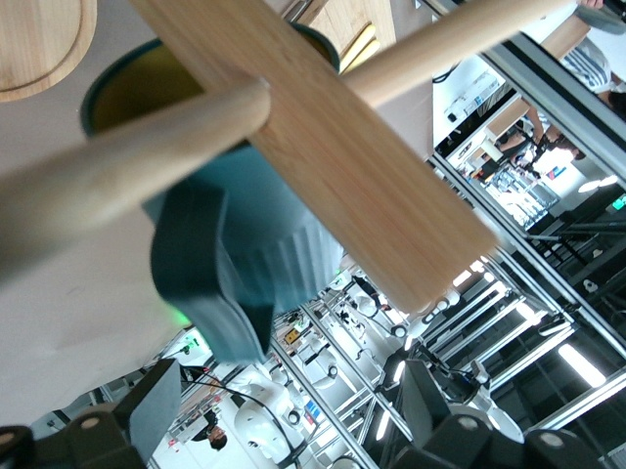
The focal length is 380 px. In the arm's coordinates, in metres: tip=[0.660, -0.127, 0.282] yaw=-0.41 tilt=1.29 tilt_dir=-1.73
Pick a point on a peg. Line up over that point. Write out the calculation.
Peg: pixel (128, 165)
Spot straight below the gripper: left of the image
Error right in the image ~ 0.012 m
Error up in the image ~ 0.109 m
Image right, in the arm's axes = (cos(yaw), sin(yaw)) = (cos(-0.41), sin(-0.41)) = (0.917, -0.399)
Image up, in the arm's axes = (-sin(yaw), cos(yaw)) = (0.399, 0.917)
Move = error right * image right + error up * image up = 0.012 * (0.917, -0.399) + 0.109 * (0.399, 0.917) = (0.054, 0.095) m
New position = tip + move = (0.660, -0.127) + (0.054, 0.095) = (0.714, -0.032) m
Distance to move = sqrt(0.054**2 + 0.095**2) = 0.109 m
Lined up before the move (within 0.02 m)? 0.109 >= 0.02, so no
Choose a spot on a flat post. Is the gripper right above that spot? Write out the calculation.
Flat post: pixel (333, 146)
Spot straight below the gripper: left of the image
Error right in the image ~ 0.048 m
Error up in the image ~ 0.101 m
Image right, in the arm's axes = (cos(yaw), sin(yaw)) = (cos(-0.41), sin(-0.41)) = (0.917, -0.399)
Image up, in the arm's axes = (-sin(yaw), cos(yaw)) = (0.399, 0.917)
Move = error right * image right + error up * image up = 0.048 * (0.917, -0.399) + 0.101 * (0.399, 0.917) = (0.084, 0.073) m
New position = tip + move = (0.660, -0.127) + (0.084, 0.073) = (0.744, -0.054) m
Distance to move = sqrt(0.084**2 + 0.073**2) = 0.111 m
Lined up (within 0.02 m)? 0.111 >= 0.02, so no
